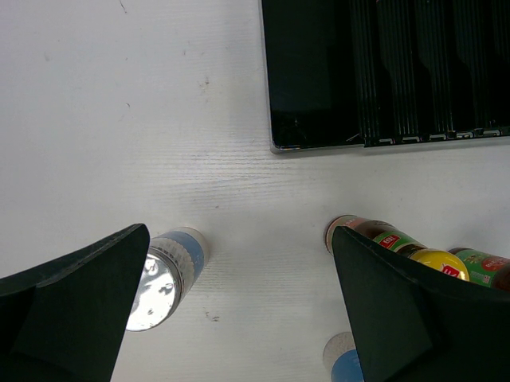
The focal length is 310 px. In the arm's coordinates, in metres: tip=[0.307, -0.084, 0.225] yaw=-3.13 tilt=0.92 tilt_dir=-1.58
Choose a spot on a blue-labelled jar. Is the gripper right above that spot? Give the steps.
Blue-labelled jar: pixel (163, 278)
Spot straight below the gripper: (244, 217)
Error right in the picture ≈ -0.053 m
Error up in the picture ≈ -0.037 m
Picture right, in the arm's axes = (cos(yaw), sin(yaw)) = (cos(-3.13), sin(-3.13)) = (-1.000, -0.012)
Picture up, in the arm's axes = (-sin(yaw), cos(yaw)) = (0.012, -1.000)
Move = error right × picture right + error up × picture up = -0.053 × (-1.000, -0.012) + (-0.037) × (0.012, -1.000) = (0.053, 0.038) m
New position = tip + move = (0.307, -0.084) + (0.053, 0.038) = (0.360, -0.046) m
Distance to move = √(0.053² + 0.038²) = 0.065 m
Lined up (within 0.02 m)? 0.065 ≥ 0.02, so no
